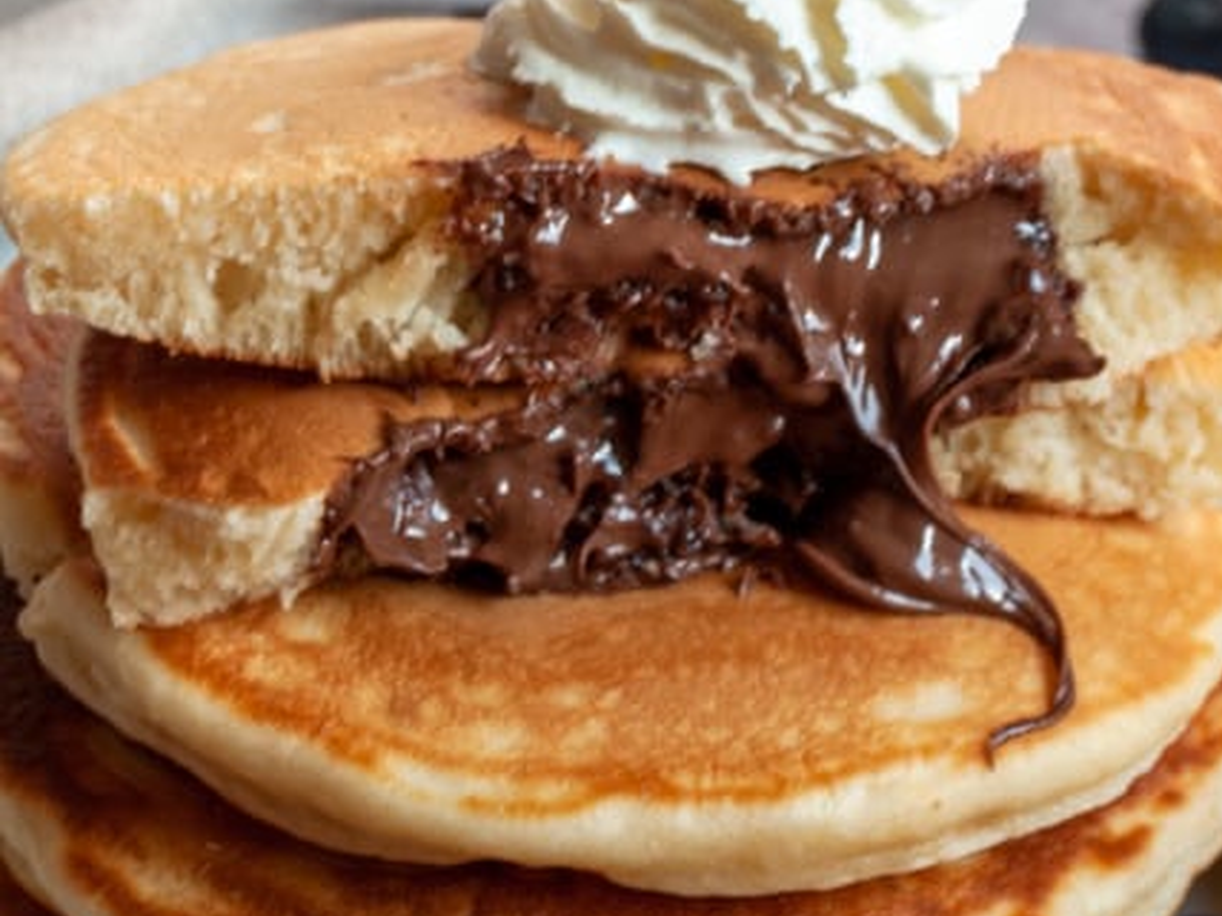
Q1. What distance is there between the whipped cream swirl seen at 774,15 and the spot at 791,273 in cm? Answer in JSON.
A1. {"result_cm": 2.3}

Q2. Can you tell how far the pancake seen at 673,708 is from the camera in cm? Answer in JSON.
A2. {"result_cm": 39.1}

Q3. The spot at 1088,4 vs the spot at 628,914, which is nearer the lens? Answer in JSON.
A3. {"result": "spot at 628,914"}

